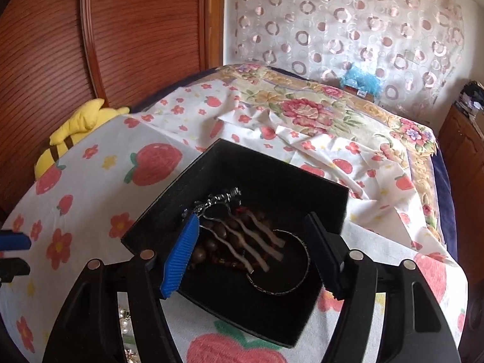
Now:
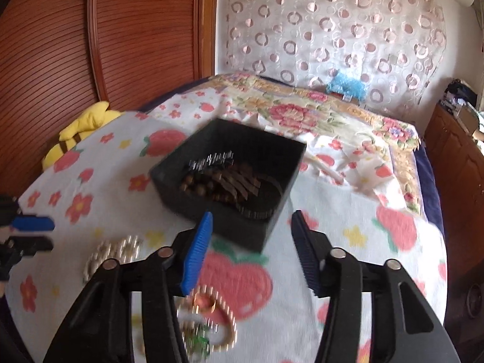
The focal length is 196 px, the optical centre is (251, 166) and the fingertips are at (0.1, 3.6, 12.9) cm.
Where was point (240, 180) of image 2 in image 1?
[254, 237]
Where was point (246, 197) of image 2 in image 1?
[264, 266]
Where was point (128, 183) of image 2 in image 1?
[109, 225]
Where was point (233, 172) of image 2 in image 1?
[244, 227]
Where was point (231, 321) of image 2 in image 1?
out of view
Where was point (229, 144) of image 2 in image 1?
[237, 172]
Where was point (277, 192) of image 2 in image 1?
[303, 253]
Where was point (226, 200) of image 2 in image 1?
[233, 266]
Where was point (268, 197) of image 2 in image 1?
[292, 259]
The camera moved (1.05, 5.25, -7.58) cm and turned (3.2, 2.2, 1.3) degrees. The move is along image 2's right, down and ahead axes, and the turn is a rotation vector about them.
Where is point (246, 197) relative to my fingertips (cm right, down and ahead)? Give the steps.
In image 1: (264, 266)
Lens distortion: too large to triangulate
Estimated depth: about 20.2 cm
Right of the camera = (x - centre x) * depth / focal length = (246 - 251) * 20.2 / 196 = -0.5 cm
Down from the camera = (y - centre y) * depth / focal length = (197 - 166) * 20.2 / 196 = 3.2 cm
From the fingertips = (right, down, depth) - fingertips = (-0.5, 3.2, 20.2) - (0.1, 3.6, 12.9) = (-0.6, -0.4, 7.3) cm
Would the fingertips close on that exact spot? no
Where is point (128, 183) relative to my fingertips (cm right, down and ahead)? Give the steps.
In image 1: (109, 225)
Lens distortion: too large to triangulate
Estimated depth: about 23.4 cm
Right of the camera: about -17.2 cm
Down from the camera: about 2.4 cm
From the fingertips = (right, down, depth) - fingertips = (-17.2, 2.4, 23.4) - (0.1, 3.6, 12.9) = (-17.3, -1.2, 10.5) cm
Would the fingertips close on that exact spot? no
